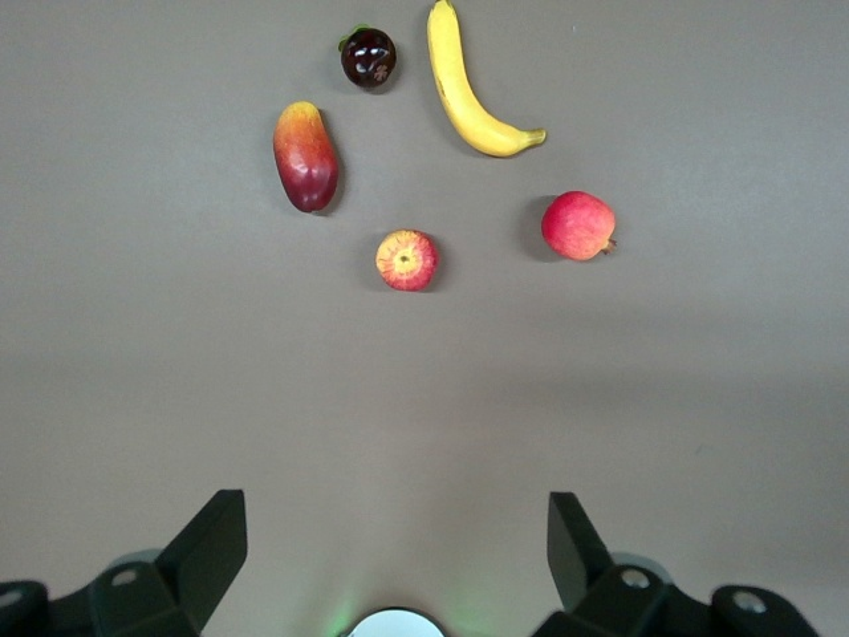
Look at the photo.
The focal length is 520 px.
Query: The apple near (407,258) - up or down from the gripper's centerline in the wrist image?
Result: up
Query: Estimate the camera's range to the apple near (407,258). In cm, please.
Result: 57.3 centimetres
